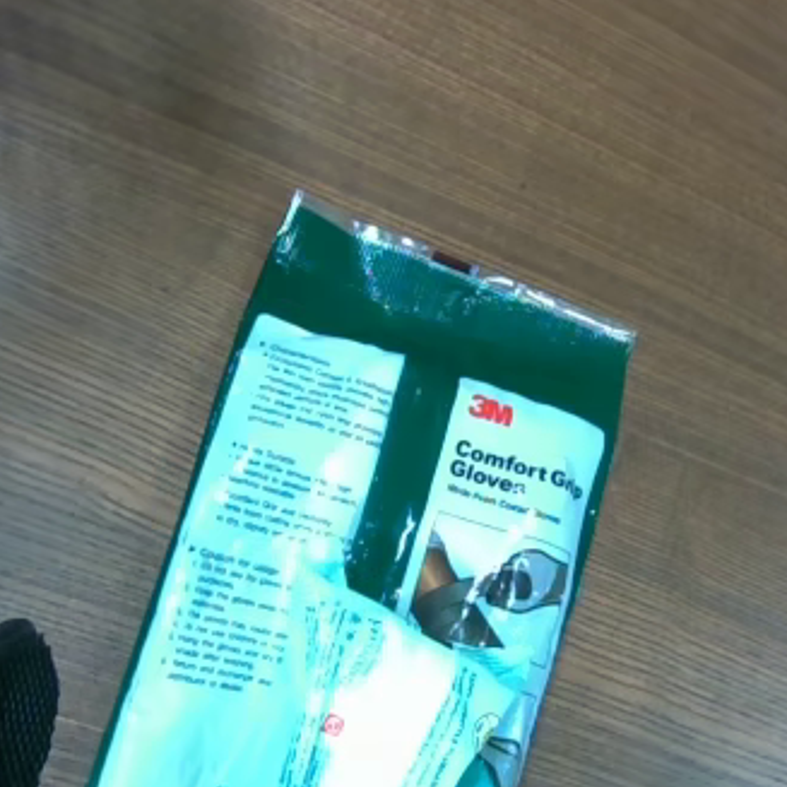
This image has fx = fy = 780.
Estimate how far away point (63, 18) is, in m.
0.268
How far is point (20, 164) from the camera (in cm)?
25.4
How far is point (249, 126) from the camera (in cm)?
28.0
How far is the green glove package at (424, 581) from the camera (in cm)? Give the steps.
True span: about 12.7 cm
Endpoints: (186, 503), (561, 626)
Span in pixels = sqrt((561 - 186)^2 + (626 - 503)^2) = 395 px
Distance = focal length * true span / span in pixels = 780 * 12.7 / 395 = 25.1 cm
